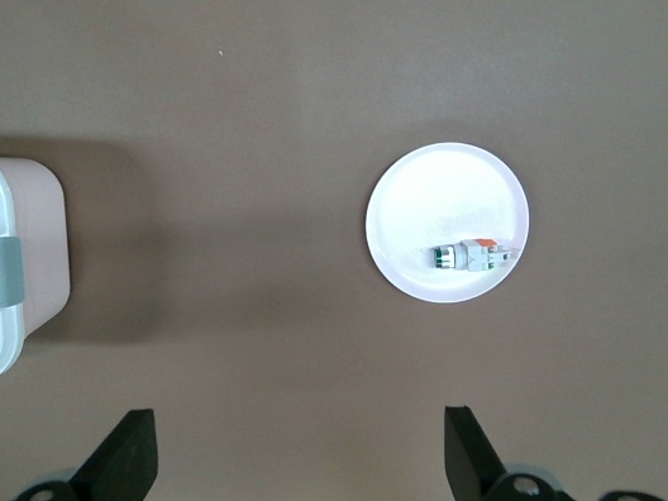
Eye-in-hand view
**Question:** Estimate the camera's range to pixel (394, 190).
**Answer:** 56.4 cm

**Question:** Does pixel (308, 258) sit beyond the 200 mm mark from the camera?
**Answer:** yes

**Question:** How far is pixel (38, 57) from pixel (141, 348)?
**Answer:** 36.6 cm

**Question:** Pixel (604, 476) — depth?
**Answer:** 63.5 cm

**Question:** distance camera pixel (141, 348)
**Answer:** 62.1 cm

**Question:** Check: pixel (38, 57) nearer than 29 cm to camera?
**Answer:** no

